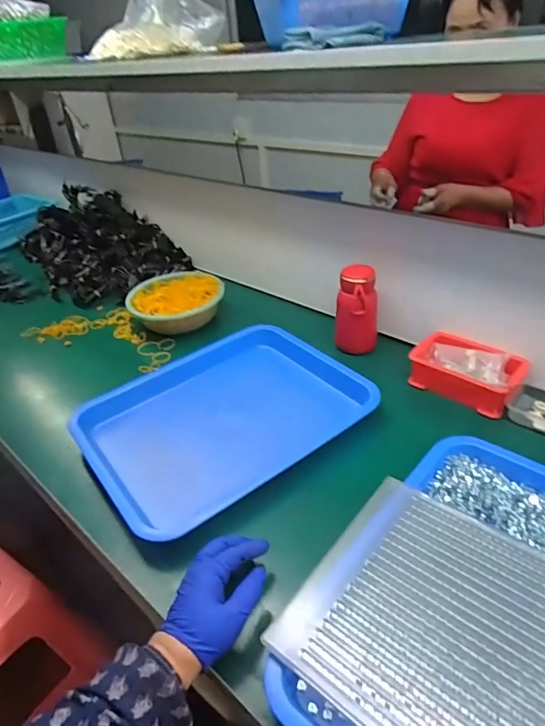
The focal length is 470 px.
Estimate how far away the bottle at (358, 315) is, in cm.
79.4
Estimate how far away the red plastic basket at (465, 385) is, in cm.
72.0
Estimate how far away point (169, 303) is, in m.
0.937
